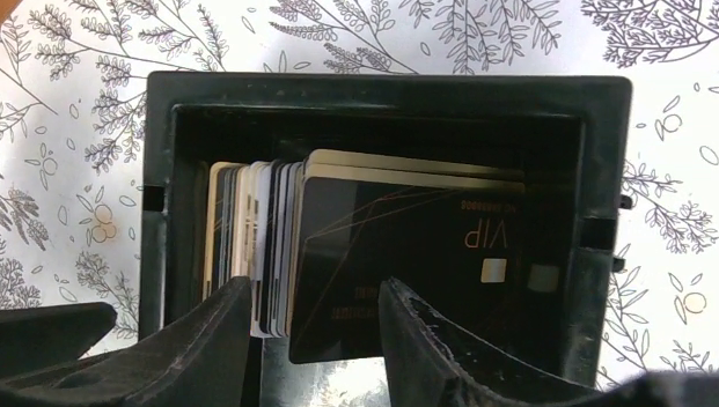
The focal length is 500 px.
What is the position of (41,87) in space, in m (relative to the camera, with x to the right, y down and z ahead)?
(-0.151, -0.055, 0.226)

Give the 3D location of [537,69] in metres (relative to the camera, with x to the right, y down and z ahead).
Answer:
(0.065, -0.049, 0.191)

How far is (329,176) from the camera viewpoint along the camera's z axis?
0.14 meters

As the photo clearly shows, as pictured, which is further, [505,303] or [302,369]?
[302,369]

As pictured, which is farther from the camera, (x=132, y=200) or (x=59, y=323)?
(x=132, y=200)

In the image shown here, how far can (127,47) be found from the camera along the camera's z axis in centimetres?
21.8

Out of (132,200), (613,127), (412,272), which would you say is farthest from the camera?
(132,200)

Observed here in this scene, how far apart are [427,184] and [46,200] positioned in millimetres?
186

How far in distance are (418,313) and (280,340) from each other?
0.12 m

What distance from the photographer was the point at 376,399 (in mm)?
206

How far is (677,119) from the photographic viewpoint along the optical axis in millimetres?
185

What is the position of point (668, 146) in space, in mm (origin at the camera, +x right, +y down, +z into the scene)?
(108, -20, 186)

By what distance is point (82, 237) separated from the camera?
226 millimetres

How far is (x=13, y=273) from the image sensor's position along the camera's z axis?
23.3cm

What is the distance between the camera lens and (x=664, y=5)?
0.605ft

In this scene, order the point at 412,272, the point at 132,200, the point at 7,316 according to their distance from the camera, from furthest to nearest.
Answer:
the point at 132,200
the point at 7,316
the point at 412,272

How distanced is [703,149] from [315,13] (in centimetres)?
15.0

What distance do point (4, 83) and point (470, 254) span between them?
0.23m

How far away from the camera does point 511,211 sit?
0.17 metres

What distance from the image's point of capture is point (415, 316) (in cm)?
10.7

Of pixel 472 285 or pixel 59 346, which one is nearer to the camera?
pixel 472 285

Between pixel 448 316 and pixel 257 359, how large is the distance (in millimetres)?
89

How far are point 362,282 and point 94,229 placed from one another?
14.7cm
